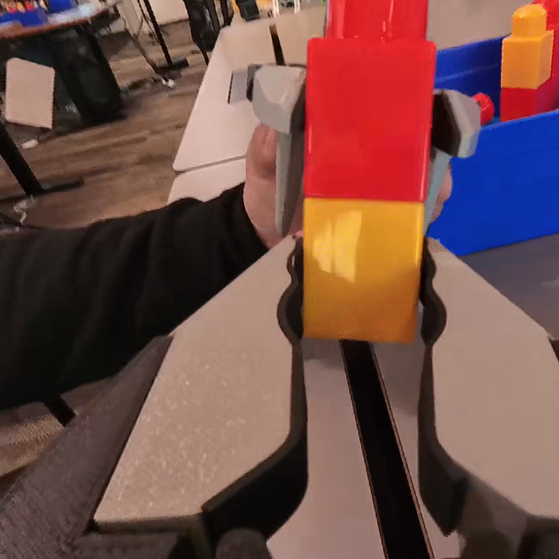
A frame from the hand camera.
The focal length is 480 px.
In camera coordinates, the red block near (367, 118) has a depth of 114 mm.
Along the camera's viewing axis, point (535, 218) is 325 mm out.
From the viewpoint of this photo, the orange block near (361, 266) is 120 mm away.
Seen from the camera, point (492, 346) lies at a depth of 85 mm.
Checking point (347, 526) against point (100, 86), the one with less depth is point (347, 526).
